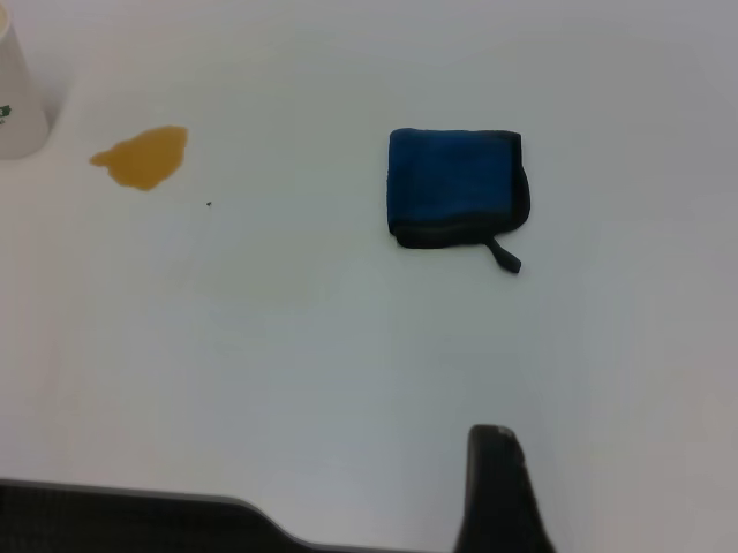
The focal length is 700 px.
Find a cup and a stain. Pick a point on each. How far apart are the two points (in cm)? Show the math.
Cup: pixel (24, 123), depth ≈ 60.3 cm
Stain: pixel (140, 161), depth ≈ 61.9 cm
Gap across the image ≈ 9.7 cm
Depth gap = 61.9 − 60.3 = 1.6 cm
Distance = √(gap across the image² + depth gap²) = √(9.7² + 1.6²) = 9.8 cm
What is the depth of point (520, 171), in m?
0.593
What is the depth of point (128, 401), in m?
0.505
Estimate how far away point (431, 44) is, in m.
0.689
